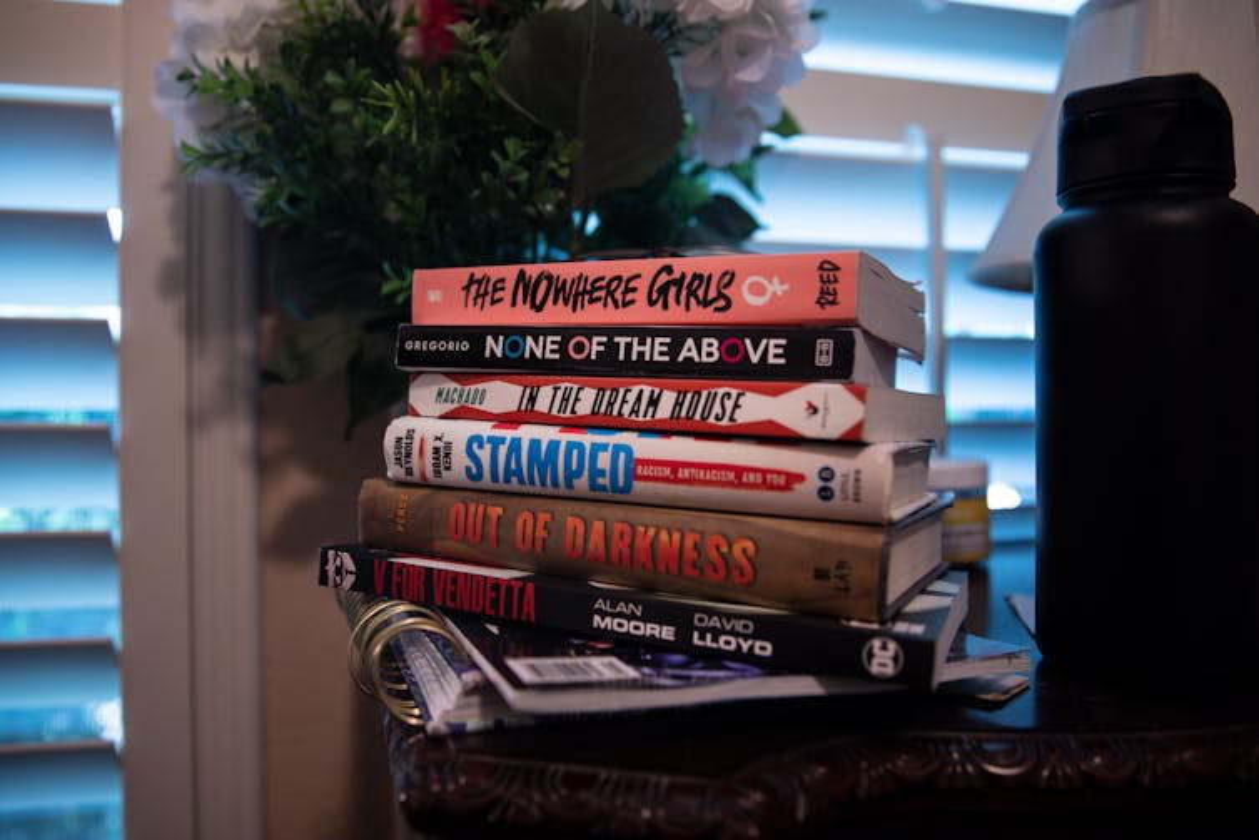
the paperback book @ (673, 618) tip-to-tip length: 259 millimeters
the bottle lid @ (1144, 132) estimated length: 66 millimeters
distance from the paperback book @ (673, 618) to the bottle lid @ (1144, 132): 261 millimeters
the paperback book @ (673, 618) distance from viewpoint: 436 millimeters
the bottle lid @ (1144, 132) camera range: 428 millimeters
